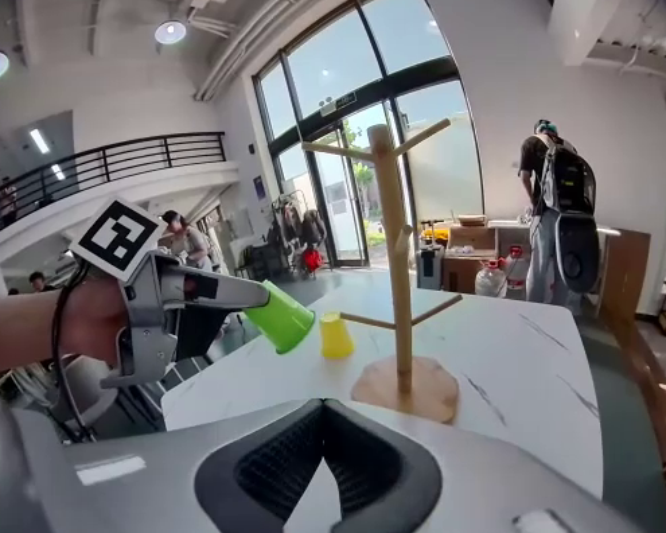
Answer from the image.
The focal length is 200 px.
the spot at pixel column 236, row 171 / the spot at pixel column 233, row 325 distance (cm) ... 359
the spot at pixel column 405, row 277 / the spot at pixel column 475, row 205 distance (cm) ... 276
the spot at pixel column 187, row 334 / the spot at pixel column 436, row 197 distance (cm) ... 299
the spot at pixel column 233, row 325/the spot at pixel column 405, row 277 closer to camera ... spot at pixel column 405, row 277
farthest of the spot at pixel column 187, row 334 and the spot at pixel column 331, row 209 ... spot at pixel column 331, row 209
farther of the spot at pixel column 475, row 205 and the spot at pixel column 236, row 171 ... spot at pixel column 236, row 171
